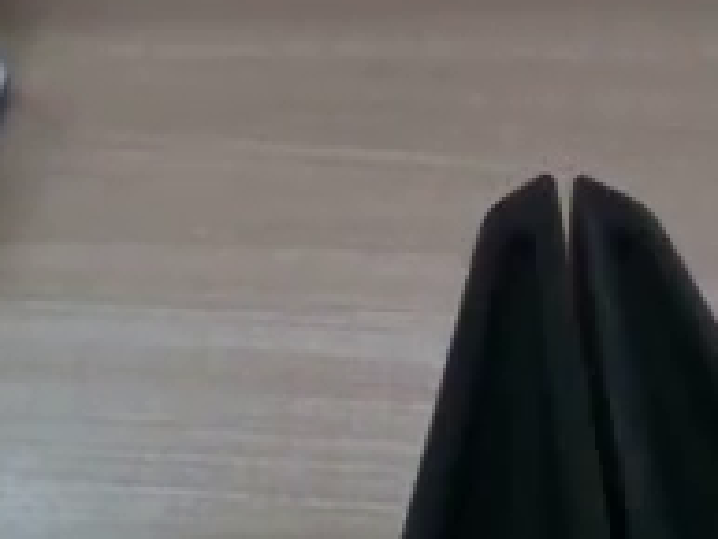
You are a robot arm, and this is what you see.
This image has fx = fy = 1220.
Distance of the surface at x=407, y=433 from the lens? A rough figure will do. Tell me briefly.
Answer:
40 centimetres, roughly.
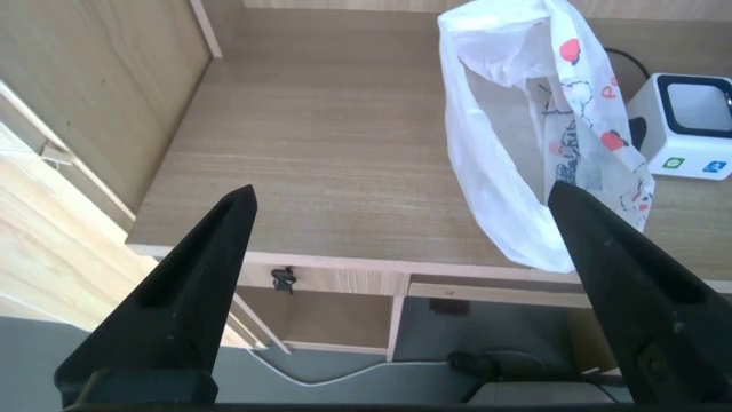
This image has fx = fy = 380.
Distance of the surface at x=259, y=255 from the lens? A rough figure will do. Tell me briefly.
Answer:
41 centimetres, roughly.
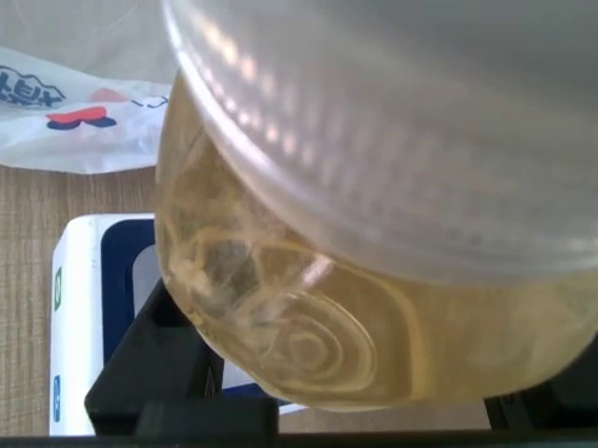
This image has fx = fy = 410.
Distance of the surface at x=42, y=283 from the lens? A rough figure will do. Tell me briefly.
Answer:
20 centimetres, roughly.
